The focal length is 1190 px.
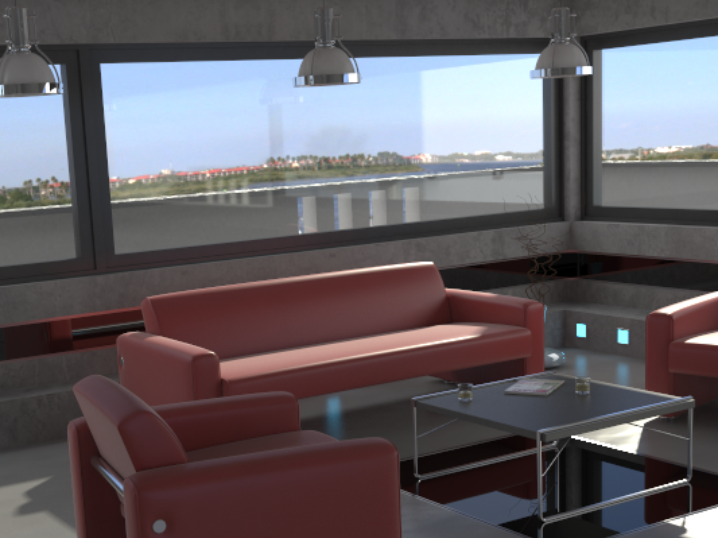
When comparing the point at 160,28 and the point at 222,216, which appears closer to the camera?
the point at 160,28

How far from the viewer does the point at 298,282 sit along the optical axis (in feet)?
25.7

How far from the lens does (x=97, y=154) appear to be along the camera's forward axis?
25.8 ft

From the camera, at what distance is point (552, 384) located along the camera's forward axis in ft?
21.1

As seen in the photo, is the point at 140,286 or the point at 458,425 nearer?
the point at 458,425

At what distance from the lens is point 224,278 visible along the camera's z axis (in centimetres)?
837

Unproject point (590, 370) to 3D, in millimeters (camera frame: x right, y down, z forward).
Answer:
(1686, 746, 8897)

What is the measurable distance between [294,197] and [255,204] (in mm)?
335

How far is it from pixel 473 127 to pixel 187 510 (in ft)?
20.3

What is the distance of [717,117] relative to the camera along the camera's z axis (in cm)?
921

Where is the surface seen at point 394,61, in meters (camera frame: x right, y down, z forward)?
(0.25, -1.56, 9.26)

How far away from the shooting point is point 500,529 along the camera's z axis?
5452mm

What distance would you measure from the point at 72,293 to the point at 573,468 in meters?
3.41

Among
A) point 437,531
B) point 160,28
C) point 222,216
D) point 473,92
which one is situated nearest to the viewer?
point 437,531

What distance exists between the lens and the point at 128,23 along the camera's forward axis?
25.7 ft

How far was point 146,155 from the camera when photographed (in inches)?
320

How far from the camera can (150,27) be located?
7922mm

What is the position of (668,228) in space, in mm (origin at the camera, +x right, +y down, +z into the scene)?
(2348, -295, 9418)

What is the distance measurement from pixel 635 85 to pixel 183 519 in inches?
266

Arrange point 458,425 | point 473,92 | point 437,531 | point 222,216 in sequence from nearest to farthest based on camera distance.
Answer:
point 437,531 → point 458,425 → point 222,216 → point 473,92

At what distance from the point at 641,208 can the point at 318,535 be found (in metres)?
6.13

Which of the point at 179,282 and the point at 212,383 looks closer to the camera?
the point at 212,383

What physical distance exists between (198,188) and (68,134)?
1028 mm
